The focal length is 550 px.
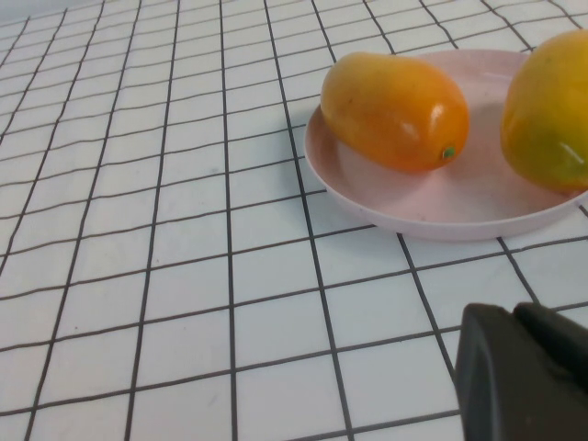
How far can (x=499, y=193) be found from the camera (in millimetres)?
305

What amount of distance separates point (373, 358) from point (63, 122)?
0.344m

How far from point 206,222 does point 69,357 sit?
0.349ft

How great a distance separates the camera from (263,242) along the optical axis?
0.313 meters

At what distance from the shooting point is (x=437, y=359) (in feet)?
0.788

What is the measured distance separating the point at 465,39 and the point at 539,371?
41.7 cm

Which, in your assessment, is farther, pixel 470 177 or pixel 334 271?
pixel 470 177

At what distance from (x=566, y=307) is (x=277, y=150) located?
205 mm

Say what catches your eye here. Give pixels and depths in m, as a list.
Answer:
- pink plate [441,216]: 0.301 m
- orange fruit [395,110]: 0.297 m

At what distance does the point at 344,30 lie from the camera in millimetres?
497

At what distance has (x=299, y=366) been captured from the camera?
250 mm

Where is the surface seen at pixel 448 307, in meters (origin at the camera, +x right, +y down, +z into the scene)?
(0.074, 0.037, 0.259)

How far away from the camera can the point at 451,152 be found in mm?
292

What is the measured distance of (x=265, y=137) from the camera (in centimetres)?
39.2

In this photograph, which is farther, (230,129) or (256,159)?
(230,129)

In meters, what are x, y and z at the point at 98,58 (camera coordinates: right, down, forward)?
(-0.188, -0.167, 0.550)

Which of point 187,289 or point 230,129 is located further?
point 230,129

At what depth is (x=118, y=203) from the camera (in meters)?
0.366
